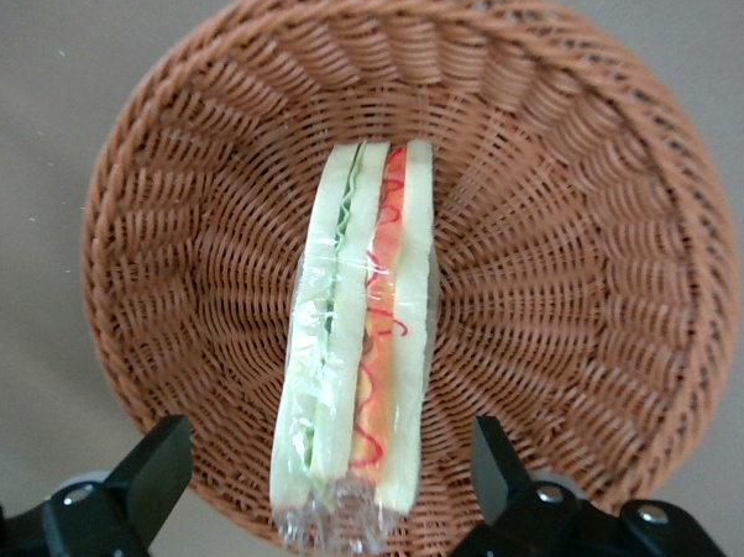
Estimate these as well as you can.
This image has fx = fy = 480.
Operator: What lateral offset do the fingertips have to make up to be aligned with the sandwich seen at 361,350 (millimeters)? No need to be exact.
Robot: right by 9
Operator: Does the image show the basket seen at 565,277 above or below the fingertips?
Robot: above
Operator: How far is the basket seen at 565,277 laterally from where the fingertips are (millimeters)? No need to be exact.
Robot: right by 110
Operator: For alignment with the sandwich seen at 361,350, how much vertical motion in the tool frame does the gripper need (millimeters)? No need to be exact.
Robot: up by 24
